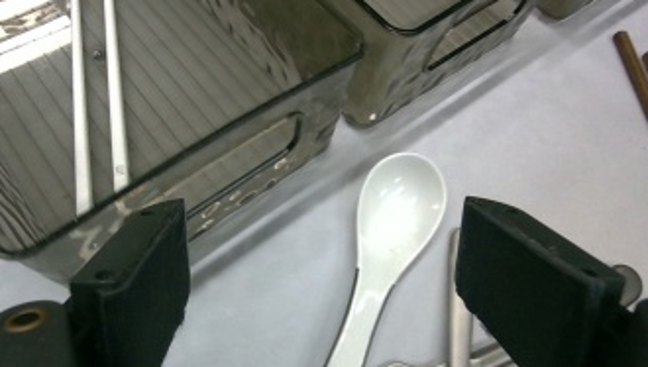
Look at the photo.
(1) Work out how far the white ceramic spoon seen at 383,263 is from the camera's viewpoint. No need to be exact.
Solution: Approximately 0.20 m.
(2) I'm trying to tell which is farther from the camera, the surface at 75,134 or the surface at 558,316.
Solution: The surface at 75,134.
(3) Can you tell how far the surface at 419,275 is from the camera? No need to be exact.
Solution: Approximately 0.22 m.
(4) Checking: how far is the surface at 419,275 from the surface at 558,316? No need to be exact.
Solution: Approximately 0.15 m.
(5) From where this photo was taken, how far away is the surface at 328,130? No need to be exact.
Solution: Approximately 0.22 m.
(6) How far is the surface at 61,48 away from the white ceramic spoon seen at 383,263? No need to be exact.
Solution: Approximately 0.22 m.
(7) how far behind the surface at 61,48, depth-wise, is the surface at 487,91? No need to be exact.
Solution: Approximately 0.04 m.
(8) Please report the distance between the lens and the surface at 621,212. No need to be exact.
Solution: Approximately 0.25 m.
